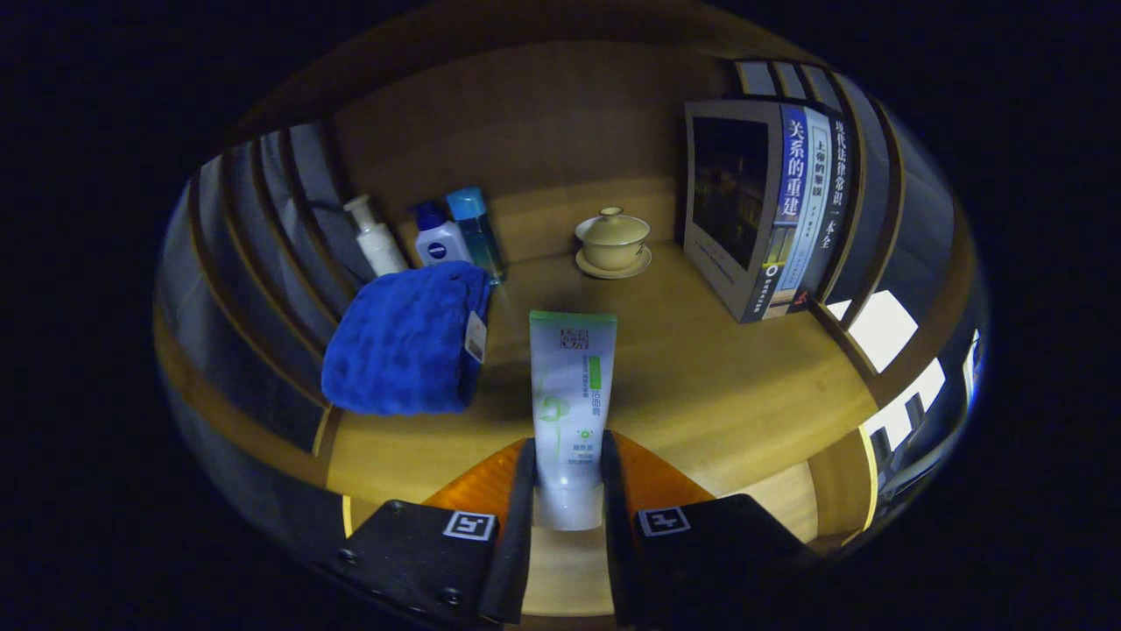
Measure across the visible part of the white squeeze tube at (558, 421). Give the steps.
Physical size ≈ 3.2 cm
Endpoints: (533, 420), (605, 423)
Size in the image = sqrt((605 - 533)^2 + (423 - 420)^2) = 72 px
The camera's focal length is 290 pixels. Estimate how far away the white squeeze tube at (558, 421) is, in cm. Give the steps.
Distance = focal length * physical size / size in the image = 290 * 3.2 / 72 = 12.9 cm
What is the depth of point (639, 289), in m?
0.331
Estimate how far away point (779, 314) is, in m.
0.260
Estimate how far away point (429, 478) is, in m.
0.186
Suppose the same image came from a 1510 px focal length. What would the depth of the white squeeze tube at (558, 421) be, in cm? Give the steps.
Distance = focal length * physical size / size in the image = 1510 * 3.2 / 72 = 67.1 cm
